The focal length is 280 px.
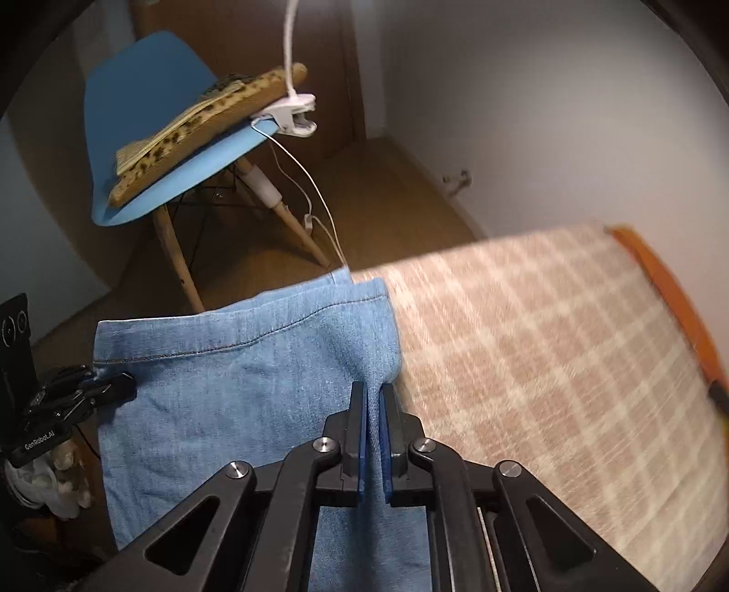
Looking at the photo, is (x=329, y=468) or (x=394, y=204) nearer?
(x=329, y=468)

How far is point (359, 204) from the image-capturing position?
0.799 metres

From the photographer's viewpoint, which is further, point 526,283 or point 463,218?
point 463,218

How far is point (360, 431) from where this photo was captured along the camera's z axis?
0.279 ft

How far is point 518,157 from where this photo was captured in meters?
0.458

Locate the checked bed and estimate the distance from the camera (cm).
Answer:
(547, 342), 16.8 cm

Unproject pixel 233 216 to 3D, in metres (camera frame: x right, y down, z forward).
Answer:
(-0.473, -0.341, 0.890)

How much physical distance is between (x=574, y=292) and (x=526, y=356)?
0.275ft

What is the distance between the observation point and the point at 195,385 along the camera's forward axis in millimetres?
156

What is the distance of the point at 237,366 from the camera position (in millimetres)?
165

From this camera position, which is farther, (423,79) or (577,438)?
(423,79)

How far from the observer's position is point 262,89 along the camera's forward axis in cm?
35.0

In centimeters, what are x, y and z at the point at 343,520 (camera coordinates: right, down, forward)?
(-1.2, 11.2, 11.9)

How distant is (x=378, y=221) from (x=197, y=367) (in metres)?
0.672

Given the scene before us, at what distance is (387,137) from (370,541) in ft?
4.189

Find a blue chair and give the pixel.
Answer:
(151, 114)

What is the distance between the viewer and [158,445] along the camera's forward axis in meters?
0.130

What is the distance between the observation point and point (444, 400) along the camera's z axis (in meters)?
0.153

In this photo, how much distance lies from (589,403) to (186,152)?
23.11 inches
